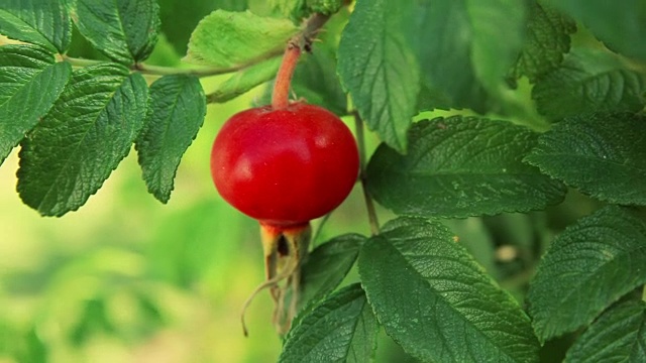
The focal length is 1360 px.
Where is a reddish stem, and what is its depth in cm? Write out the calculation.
Position in the image: (285, 77)
Edge pixels: (277, 109), (294, 42)
Apparent size = sqrt((294 - 277)^2 + (109 - 42)^2) = 69 px
True size ≈ 1.2 cm
Depth = focal length * true size / apparent size = 1360 * 1.2 / 69 = 23.7 cm
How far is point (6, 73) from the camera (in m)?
0.22
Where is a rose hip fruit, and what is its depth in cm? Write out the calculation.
Position in the image: (285, 163)
Edge pixels: (211, 164), (358, 161)
Apparent size = sqrt((358 - 211)^2 + (164 - 161)^2) = 147 px
True size ≈ 2.5 cm
Depth = focal length * true size / apparent size = 1360 * 2.5 / 147 = 23.1 cm
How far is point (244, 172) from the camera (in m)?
0.23
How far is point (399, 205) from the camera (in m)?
0.23
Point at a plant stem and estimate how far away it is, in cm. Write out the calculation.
Position in the image: (174, 70)
Edge pixels: (61, 59), (277, 55)
Apparent size = sqrt((277 - 61)^2 + (59 - 55)^2) = 216 px
True size ≈ 3.7 cm
Depth = focal length * true size / apparent size = 1360 * 3.7 / 216 = 23.3 cm
